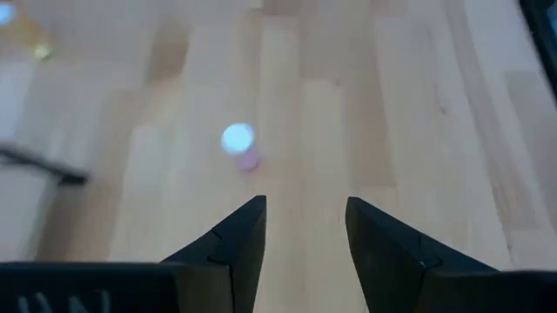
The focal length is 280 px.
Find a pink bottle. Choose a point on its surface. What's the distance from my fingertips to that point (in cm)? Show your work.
Where the fingertips would meet: pixel (307, 208), depth ≈ 11.0 cm
Pink bottle: pixel (238, 135), depth ≈ 24.4 cm
Forward = object depth - fingertip depth = 24.4 - 11.0 = 13.4 cm
Right of the fingertips ≈ -4.6 cm
Down from the fingertips ≈ -4.0 cm
Distance = √(forward² + right² + down²) = √(13.4² + (-4.6)² + (-4.0)²) = 14.7 cm
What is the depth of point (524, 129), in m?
0.30
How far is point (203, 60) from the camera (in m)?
0.35
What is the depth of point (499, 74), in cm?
32.7
